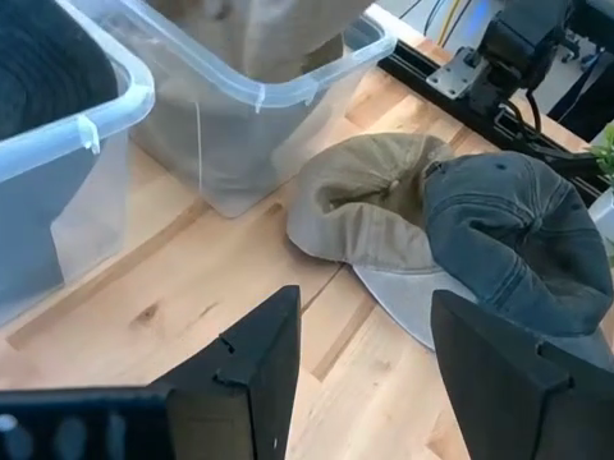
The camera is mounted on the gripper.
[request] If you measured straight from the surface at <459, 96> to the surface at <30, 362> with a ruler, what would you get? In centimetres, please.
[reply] 59
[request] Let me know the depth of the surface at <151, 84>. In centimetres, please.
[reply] 24
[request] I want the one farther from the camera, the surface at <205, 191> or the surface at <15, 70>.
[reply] surface at <205, 191>
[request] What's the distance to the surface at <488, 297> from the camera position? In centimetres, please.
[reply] 34
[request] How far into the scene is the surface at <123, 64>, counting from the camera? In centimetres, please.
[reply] 24
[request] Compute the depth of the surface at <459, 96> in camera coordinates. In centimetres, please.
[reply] 60
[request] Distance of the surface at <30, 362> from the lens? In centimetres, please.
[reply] 27
